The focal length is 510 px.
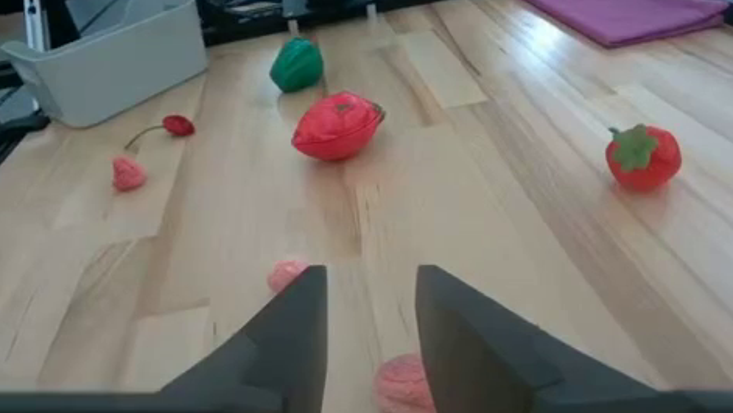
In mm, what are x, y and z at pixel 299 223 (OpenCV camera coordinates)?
(-46, 11, 340)

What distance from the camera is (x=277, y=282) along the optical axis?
281 mm

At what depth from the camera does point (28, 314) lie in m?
0.301

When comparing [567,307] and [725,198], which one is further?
[725,198]

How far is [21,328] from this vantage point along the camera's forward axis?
0.292 meters

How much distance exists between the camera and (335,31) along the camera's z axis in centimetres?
65.1

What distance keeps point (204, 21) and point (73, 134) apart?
26.3 centimetres

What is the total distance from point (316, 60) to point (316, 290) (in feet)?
1.441

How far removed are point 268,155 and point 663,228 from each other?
0.285 meters

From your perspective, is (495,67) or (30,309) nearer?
(30,309)

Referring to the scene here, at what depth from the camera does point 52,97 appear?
49.3 cm

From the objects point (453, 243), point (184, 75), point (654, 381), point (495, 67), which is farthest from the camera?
point (184, 75)

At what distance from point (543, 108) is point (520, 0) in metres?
0.292

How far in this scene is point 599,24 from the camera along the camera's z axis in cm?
52.4

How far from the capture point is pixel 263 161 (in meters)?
0.413

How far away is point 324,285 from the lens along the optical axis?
0.096 metres

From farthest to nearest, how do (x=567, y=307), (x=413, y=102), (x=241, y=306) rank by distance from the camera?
(x=413, y=102), (x=241, y=306), (x=567, y=307)

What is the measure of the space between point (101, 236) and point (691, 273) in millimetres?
371

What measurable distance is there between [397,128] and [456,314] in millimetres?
354

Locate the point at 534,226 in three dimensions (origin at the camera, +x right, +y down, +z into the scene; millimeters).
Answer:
(100, 12, 308)

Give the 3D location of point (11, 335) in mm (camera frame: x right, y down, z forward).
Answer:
(-213, 78, 288)

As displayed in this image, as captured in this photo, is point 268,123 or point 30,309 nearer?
point 30,309

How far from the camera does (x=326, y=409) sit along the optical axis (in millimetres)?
229
